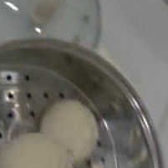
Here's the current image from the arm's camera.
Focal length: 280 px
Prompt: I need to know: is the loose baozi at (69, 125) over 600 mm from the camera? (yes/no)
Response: No.

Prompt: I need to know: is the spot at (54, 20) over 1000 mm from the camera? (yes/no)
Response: No.

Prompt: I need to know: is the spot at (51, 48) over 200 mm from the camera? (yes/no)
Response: Yes.

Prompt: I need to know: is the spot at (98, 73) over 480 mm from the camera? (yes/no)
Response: No.

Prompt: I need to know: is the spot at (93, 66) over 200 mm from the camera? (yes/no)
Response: Yes.

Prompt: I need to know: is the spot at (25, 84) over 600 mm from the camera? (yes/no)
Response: No.

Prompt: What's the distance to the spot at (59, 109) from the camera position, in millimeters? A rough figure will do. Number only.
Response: 335

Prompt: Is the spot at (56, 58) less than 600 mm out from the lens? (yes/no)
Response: Yes.

